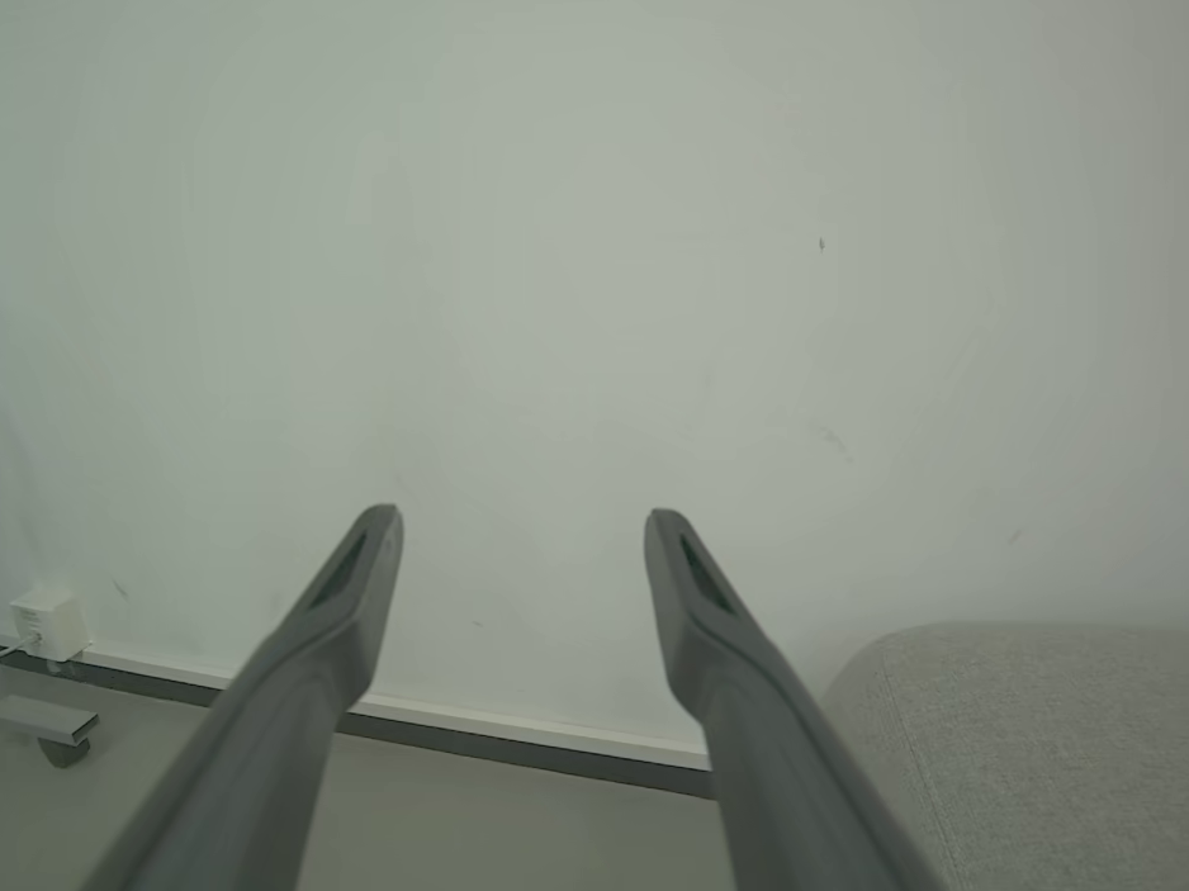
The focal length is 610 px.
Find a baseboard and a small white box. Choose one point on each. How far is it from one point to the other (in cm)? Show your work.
Baseboard: at (548, 733), depth ≈ 74.3 cm
Small white box: at (46, 610), depth ≈ 88.4 cm
Gap across the image ≈ 73.5 cm
Depth gap = 88.4 − 74.3 = 14.1 cm
Distance = √(gap across the image² + depth gap²) = √(73.5² + 14.1²) = 74.8 cm
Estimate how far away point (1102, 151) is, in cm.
41.7
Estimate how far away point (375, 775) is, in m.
0.785
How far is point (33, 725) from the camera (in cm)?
78.1
